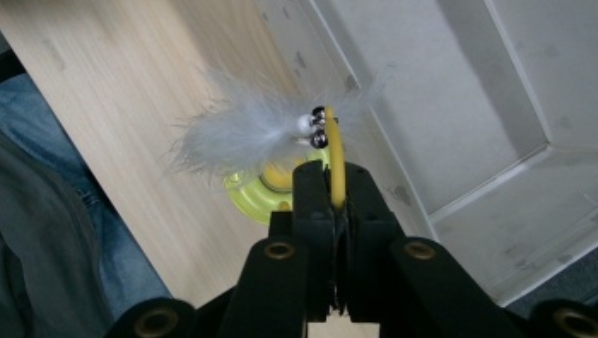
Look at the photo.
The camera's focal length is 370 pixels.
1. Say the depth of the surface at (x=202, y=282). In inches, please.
18.3
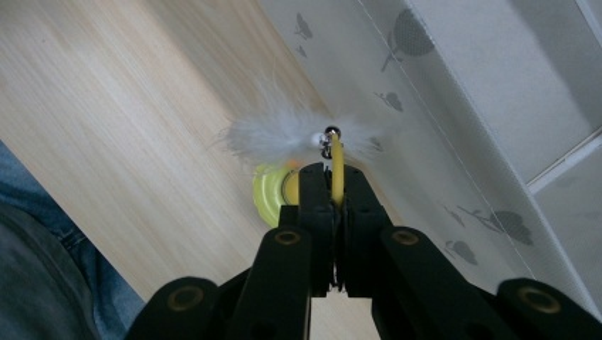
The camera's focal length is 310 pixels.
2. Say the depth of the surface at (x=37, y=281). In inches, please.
11.6
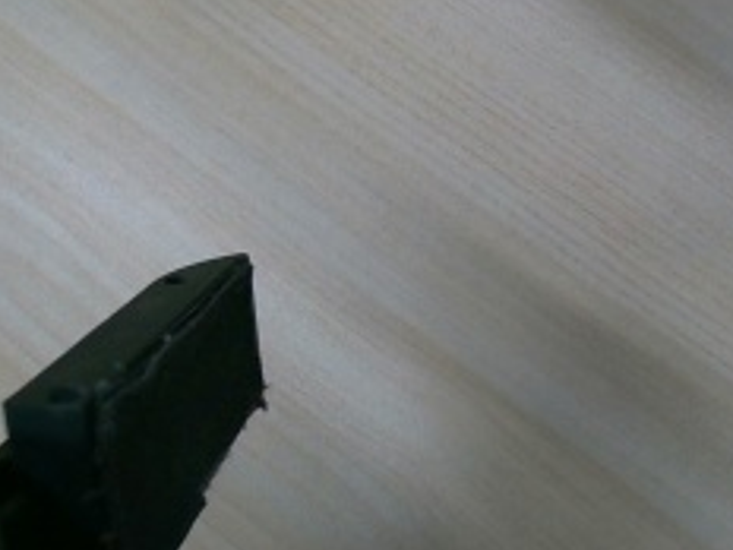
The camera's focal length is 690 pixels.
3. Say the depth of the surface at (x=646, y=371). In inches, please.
5.3
